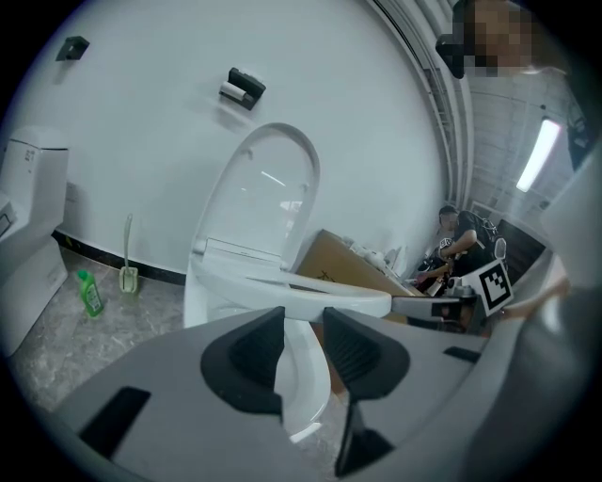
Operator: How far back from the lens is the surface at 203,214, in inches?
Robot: Around 15.0 inches.
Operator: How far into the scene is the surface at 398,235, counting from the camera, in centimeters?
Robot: Close to 171.4 centimeters.
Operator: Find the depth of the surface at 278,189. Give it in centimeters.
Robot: It's 52.2 centimeters away.
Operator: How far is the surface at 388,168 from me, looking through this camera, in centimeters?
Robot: Looks like 105.3 centimeters.
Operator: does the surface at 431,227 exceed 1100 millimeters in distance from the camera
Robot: Yes.
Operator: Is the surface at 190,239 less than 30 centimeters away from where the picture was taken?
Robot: No.
